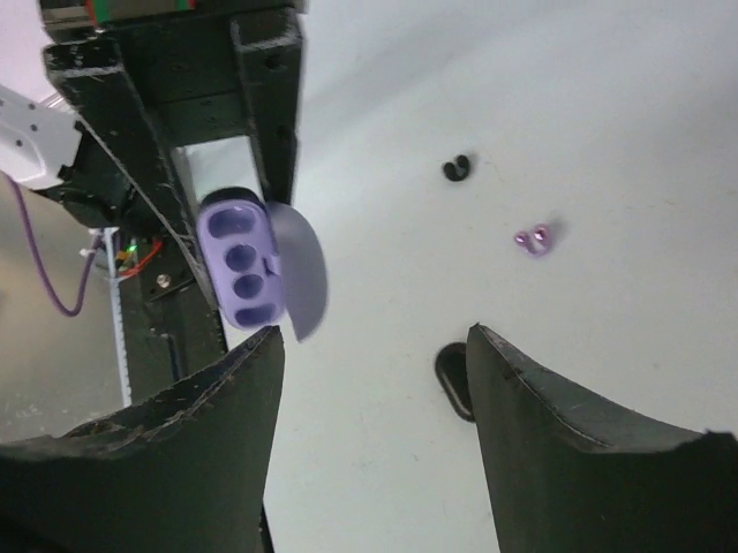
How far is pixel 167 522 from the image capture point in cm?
6.6

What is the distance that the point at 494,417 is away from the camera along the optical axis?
111 millimetres

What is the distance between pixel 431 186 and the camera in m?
0.474

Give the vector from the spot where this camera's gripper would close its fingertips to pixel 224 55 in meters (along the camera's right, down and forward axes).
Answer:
(-0.050, -0.091, 0.016)

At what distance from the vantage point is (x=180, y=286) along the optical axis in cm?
53.8

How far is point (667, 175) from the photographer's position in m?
0.401

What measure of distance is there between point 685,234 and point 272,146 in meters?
0.345

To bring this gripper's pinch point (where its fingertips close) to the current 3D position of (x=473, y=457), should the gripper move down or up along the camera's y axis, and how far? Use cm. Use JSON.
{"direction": "down", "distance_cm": 12.5}

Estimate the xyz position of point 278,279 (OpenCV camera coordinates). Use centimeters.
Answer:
(-3.8, 0.1, 20.7)

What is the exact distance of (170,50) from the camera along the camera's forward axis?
6.24 inches

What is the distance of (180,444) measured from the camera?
2.74 inches

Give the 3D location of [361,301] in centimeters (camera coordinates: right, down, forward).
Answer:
(-0.7, 2.3, 46.4)

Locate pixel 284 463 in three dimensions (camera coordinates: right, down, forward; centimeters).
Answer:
(-7.6, 16.7, 44.3)

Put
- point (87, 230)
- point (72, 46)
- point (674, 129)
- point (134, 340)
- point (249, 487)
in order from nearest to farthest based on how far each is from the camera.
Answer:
point (249, 487), point (72, 46), point (674, 129), point (134, 340), point (87, 230)

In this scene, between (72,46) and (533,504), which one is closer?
(533,504)

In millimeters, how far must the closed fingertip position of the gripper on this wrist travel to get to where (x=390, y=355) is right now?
294

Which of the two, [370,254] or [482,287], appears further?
[370,254]

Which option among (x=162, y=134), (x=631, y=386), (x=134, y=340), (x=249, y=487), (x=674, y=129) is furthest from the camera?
(x=134, y=340)

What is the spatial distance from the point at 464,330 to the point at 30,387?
506mm

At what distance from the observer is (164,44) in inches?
6.12

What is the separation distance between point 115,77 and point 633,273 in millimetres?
376

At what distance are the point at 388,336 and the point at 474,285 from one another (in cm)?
8.9

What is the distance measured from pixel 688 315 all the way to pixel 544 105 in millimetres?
224

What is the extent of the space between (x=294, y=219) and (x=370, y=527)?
12.25 inches

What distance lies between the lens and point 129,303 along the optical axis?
560mm

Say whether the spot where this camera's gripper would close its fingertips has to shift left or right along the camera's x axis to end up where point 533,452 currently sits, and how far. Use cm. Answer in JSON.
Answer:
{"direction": "right", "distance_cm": 2.7}

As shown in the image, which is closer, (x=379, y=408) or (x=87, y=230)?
(x=379, y=408)
